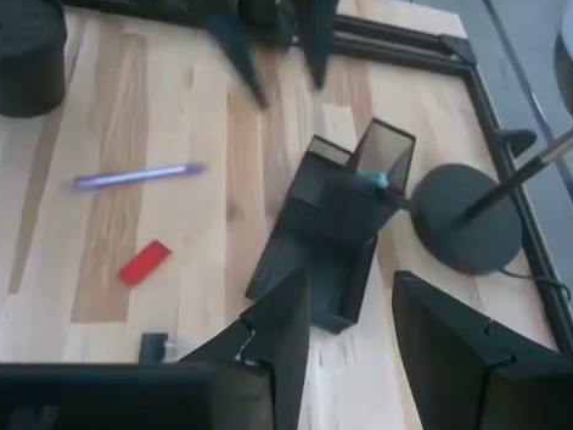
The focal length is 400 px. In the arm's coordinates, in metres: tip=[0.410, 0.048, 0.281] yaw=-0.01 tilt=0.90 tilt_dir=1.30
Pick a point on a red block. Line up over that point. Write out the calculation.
Red block: pixel (156, 252)
Spot straight below the gripper: (230, 385)
Error right in the image ≈ -0.084 m
Error up in the image ≈ 0.118 m
Image right, in the arm's axes = (cos(yaw), sin(yaw)) = (cos(-0.01), sin(-0.01)) = (1.000, -0.010)
Image up, in the arm's axes = (-sin(yaw), cos(yaw)) = (0.010, 1.000)
Move = error right × image right + error up × image up = -0.084 × (1.000, -0.010) + 0.118 × (0.010, 1.000) = (-0.083, 0.119) m
New position = tip + move = (0.410, 0.048) + (-0.083, 0.119) = (0.327, 0.167) m
Distance to move = √((-0.083)² + 0.119²) = 0.145 m
Lined up before the move (within 0.02 m)? 0.145 ≥ 0.02, so no
